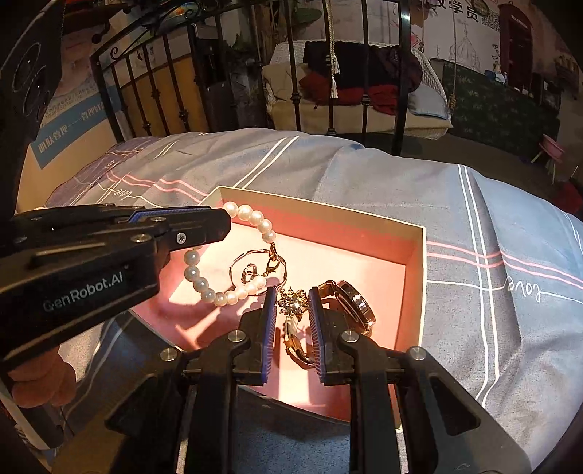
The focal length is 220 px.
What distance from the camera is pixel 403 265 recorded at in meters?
0.19

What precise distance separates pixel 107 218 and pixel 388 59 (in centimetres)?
156.1

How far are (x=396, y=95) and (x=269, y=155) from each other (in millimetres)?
1099

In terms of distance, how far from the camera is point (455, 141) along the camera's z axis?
1509 mm

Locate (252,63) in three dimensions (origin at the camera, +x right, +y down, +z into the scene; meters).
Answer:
(-0.347, -1.564, 1.577)

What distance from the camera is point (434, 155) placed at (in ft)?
4.33

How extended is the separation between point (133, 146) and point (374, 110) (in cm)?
110.2

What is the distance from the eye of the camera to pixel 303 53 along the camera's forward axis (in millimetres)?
1168

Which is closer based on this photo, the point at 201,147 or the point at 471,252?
the point at 471,252

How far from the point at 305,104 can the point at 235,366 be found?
50.74 inches

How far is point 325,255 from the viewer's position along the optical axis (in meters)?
0.21

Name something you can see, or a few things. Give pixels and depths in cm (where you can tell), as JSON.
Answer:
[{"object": "pearl bracelet", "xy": [233, 255]}, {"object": "watch", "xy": [355, 303], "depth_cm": 13.2}, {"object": "open box", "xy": [415, 255], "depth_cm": 16.1}, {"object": "small sparkling brooch", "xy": [292, 301], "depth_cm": 12.8}, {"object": "silver bangle", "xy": [252, 269]}]

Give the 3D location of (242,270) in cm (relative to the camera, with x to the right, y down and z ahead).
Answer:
(-4.5, 3.2, 20.3)

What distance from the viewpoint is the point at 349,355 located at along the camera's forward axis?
0.232ft

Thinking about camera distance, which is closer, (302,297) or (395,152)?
(302,297)

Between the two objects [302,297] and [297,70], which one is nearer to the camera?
[302,297]

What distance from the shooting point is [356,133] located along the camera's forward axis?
1.07 metres

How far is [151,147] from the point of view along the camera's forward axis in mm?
454
